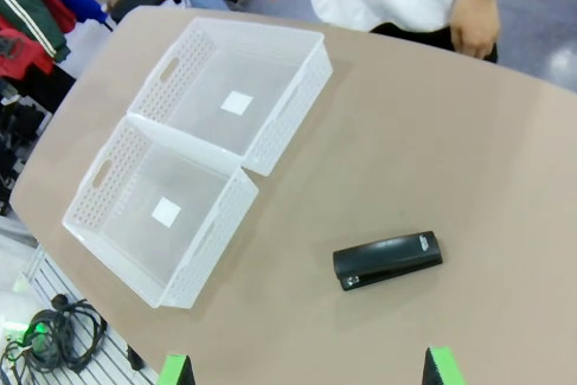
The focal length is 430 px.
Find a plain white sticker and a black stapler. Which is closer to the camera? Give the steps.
Plain white sticker: at (237, 101), depth ≈ 66.7 cm
Black stapler: at (369, 263), depth ≈ 45.4 cm
Compare the depths: 45.4 < 66.7
Answer: black stapler
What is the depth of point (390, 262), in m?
0.449
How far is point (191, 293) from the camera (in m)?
0.560
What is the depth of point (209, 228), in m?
0.527
